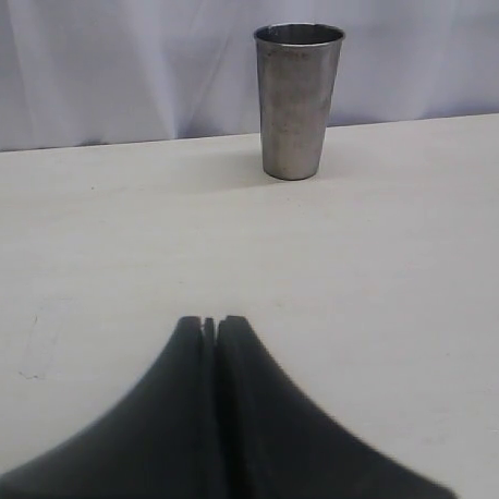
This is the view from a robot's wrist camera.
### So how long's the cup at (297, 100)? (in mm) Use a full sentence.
The real-world length of the cup at (297, 100) comes to approximately 159 mm.

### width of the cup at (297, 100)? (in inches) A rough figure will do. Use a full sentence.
The real width of the cup at (297, 100) is roughly 3 in.

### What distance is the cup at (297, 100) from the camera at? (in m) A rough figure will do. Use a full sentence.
In this image, the depth of the cup at (297, 100) is roughly 0.52 m.

